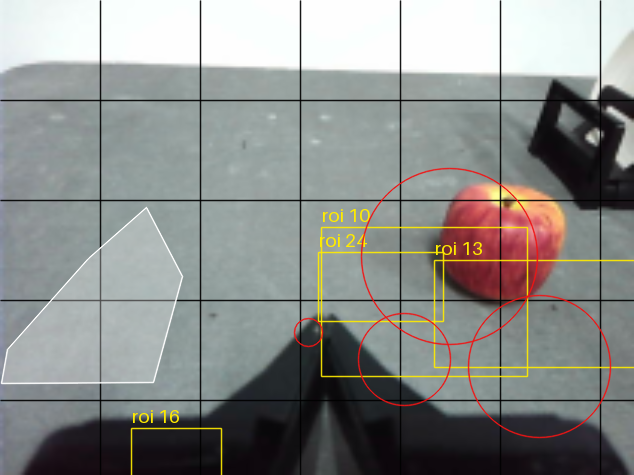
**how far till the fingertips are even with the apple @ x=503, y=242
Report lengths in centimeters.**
The apple @ x=503, y=242 is 12.9 centimetres ahead.

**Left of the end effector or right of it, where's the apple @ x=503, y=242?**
Right, as far as I can tell.

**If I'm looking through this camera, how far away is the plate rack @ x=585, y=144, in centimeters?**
Roughly 41.1 centimetres from the viewpoint.

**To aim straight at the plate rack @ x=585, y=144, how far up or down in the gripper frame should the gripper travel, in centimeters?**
About 0.7 centimetres up.

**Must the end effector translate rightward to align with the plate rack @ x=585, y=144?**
yes

